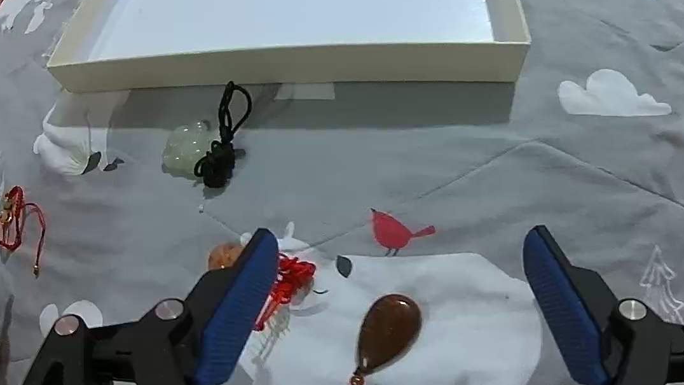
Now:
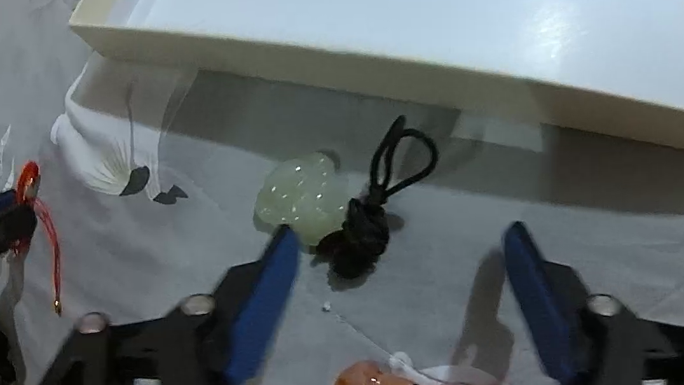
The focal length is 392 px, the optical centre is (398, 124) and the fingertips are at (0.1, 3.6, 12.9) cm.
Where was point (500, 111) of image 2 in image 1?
[313, 77]
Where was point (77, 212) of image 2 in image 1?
[52, 192]
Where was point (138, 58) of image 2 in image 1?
[93, 88]
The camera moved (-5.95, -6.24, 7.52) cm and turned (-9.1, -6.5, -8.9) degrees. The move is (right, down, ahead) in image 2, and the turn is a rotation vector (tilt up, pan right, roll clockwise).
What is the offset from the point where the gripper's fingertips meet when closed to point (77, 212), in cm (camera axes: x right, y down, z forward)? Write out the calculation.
In image 1: (52, 192)
Lens distortion: too large to triangulate
Depth: about 13.6 cm
Right of the camera: about -15.2 cm
Down from the camera: about 4.2 cm
Offset = (right, down, depth) - fingertips = (-15.2, 4.2, 13.6) - (0.1, 3.6, 12.9) = (-15.3, 0.6, 0.7) cm
Between the fingers? no
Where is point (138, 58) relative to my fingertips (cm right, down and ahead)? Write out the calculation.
In image 1: (93, 88)
Lens distortion: too large to triangulate
Depth: about 15.7 cm
Right of the camera: about -12.5 cm
Down from the camera: about -3.2 cm
Offset = (right, down, depth) - fingertips = (-12.5, -3.2, 15.7) - (0.1, 3.6, 12.9) = (-12.6, -6.8, 2.8) cm
Between the fingers? no
